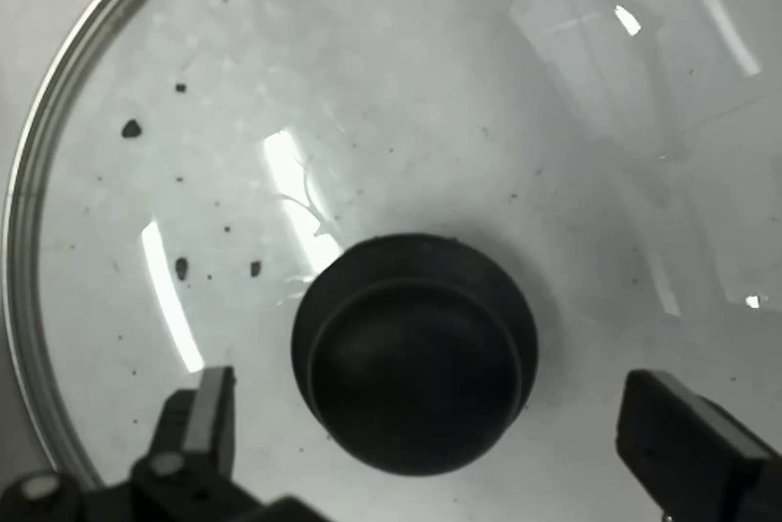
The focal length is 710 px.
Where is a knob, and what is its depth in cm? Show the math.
Pixel: (416, 361)
Endpoints: (334, 262), (497, 440)
Span in the image = √((497 - 334)² + (440 - 262)²) = 241 px
Physical span ≈ 5.9 cm
Distance = focal length · physical span / span in the image = 710 · 5.9 / 241 = 17.4 cm
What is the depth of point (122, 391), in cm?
23.4
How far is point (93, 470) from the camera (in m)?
0.244
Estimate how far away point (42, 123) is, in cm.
21.5
